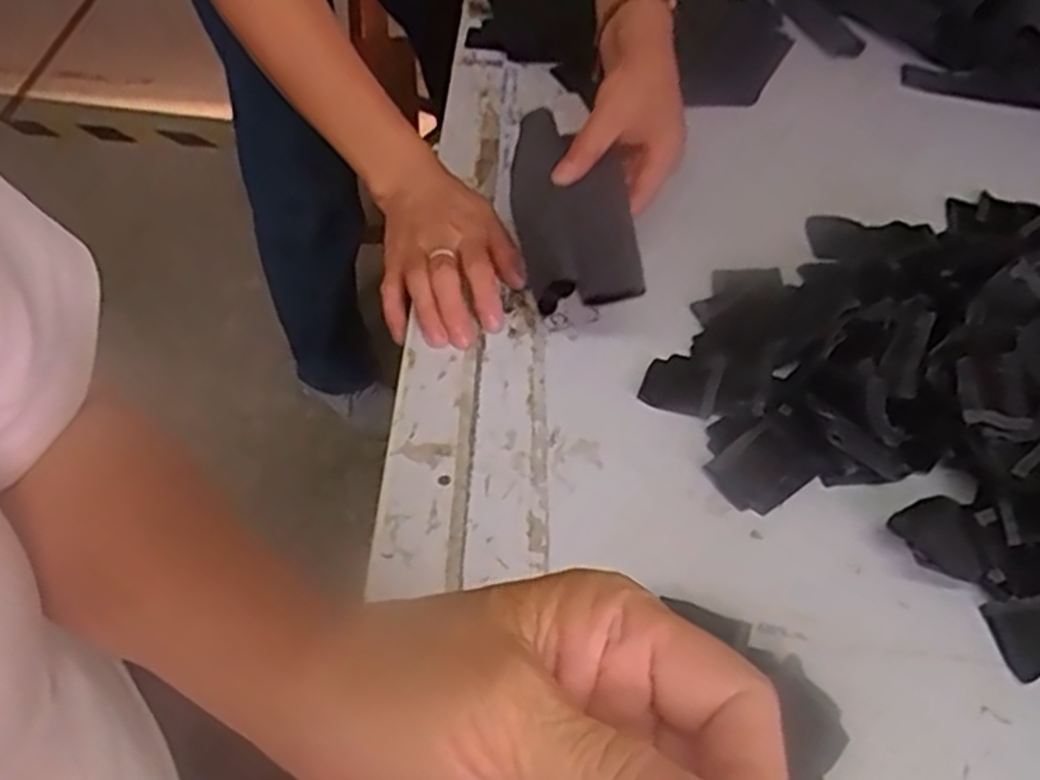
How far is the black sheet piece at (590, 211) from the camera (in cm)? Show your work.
Edges: (550, 111), (586, 305)
Physical size ≈ 13.7 cm
Apparent size = sqrt((586 - 550)^2 + (305 - 111)^2) = 197 px
Focal length ≈ 840 px
Depth = focal length * physical size / apparent size = 840 * 13.7 / 197 = 58.4 cm
